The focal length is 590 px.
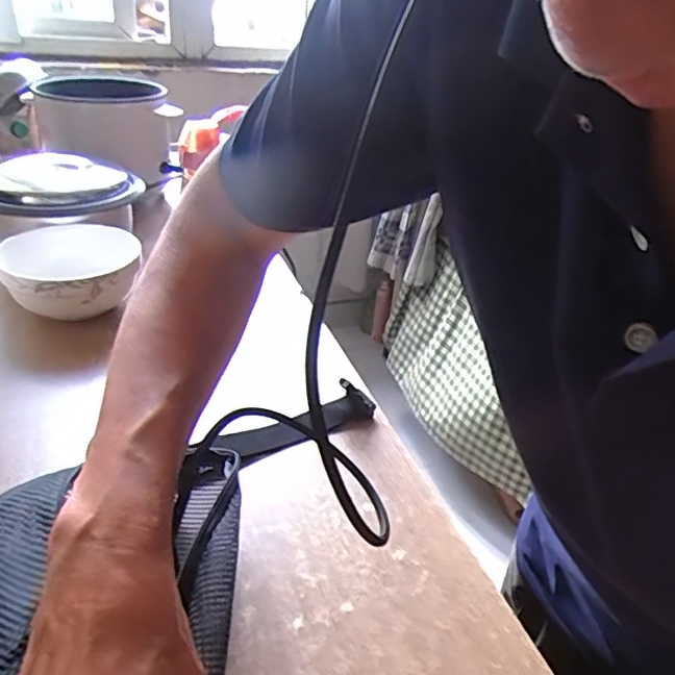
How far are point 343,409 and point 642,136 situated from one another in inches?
17.31

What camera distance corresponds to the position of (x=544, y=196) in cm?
23.7

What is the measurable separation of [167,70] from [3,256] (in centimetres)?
100.2

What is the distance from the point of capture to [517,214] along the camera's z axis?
0.248 metres

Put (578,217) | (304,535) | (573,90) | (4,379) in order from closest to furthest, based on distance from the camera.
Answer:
1. (573,90)
2. (578,217)
3. (304,535)
4. (4,379)

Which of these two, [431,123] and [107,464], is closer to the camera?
[431,123]

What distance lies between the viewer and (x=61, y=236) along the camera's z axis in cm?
72.7

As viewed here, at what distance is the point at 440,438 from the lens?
57.41 inches

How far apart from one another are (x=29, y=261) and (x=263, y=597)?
0.484m

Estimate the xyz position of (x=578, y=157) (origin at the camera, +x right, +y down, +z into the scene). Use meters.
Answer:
(0.079, -0.059, 0.193)

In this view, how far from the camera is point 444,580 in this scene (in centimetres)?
44.8

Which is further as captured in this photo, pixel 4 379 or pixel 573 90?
pixel 4 379

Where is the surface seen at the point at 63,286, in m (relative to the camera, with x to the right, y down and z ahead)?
(-0.291, -0.054, 0.629)

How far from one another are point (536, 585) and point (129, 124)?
82.8cm

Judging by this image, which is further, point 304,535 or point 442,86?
point 304,535

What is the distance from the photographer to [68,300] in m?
0.648

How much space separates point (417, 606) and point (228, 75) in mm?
1517

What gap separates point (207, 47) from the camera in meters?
1.543

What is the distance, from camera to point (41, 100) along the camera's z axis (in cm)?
88.3

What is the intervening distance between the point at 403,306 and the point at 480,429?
0.502 meters

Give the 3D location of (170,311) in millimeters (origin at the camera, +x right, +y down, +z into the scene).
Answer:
(-90, -14, 320)

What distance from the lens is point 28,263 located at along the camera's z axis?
26.89 inches

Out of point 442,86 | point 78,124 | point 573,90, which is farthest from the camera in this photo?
point 78,124
